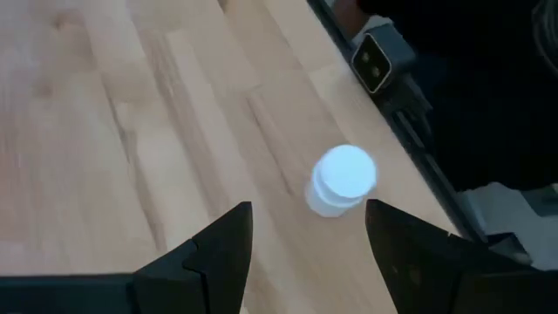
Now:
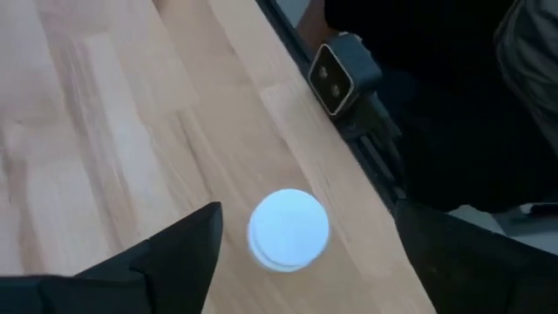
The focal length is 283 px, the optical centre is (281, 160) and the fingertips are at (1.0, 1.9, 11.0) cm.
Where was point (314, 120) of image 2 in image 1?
[356, 98]
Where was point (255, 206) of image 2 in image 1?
[311, 168]
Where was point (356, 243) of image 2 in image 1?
[391, 197]
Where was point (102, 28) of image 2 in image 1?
[178, 24]
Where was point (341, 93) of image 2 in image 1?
[380, 74]
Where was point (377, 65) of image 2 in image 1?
[413, 50]
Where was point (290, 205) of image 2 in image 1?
[346, 157]
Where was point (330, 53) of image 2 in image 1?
[373, 41]
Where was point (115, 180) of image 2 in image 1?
[200, 146]
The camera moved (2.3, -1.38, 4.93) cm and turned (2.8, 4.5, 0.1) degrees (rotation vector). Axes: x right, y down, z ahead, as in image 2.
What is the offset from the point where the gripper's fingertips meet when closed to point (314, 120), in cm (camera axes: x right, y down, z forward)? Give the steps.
Match in image 1: (356, 98)
Lens distortion: small
Without the rotation = (356, 98) rotated by (-2.8, -4.5, -0.1) degrees = (332, 113)
Disparity in x = 332 − 314 = 18 px
Pixels from centre = 332 − 281 = 51 px
Depth = (focal length × move right − pixels from centre × move ahead) / disparity = (283 × 2.3 − 51 × 4.93) / 18 = (650.9 − 251.43) / 18 = 399.47 / 18 = 22.2 cm
Right of the camera = (x − centre x) × depth / focal length = (314 − 281) × 22.2 / 283 = 2.6 cm
Down from the camera = (y − centre y) × depth / focal length = (120 − 160) × 22.2 / 283 = -3.1 cm
From the fingertips = (right, down, depth) − fingertips = (2.6, -3.1, 22.2) − (1.0, 1.9, 11.0) = (1.6, -5.0, 11.2) cm
Between the fingers? no
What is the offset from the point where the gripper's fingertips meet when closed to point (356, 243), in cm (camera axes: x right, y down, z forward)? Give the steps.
Match in image 1: (391, 197)
Lens distortion: small
Without the rotation = (391, 197) rotated by (-2.8, -4.5, -0.1) degrees = (367, 210)
Disparity in y = 210 − 243 = -33 px
Pixels from centre = 210 − 160 = 50 px
Depth = (focal length × move down − pixels from centre × move ahead) / disparity = (283 × (-1.38) − 50 × 4.93) / (-33) = (-390.54 − 246.5) / (-33) = -637.04 / (-33) = 19.3 cm
Right of the camera = (x − centre x) × depth / focal length = (356 − 281) × 19.3 / 283 = 5.1 cm
Down from the camera = (y − centre y) × depth / focal length = (243 − 160) × 19.3 / 283 = 5.7 cm
From the fingertips = (right, down, depth) − fingertips = (5.1, 5.7, 19.3) − (1.0, 1.9, 11.0) = (4.1, 3.8, 8.3) cm
Between the fingers? no
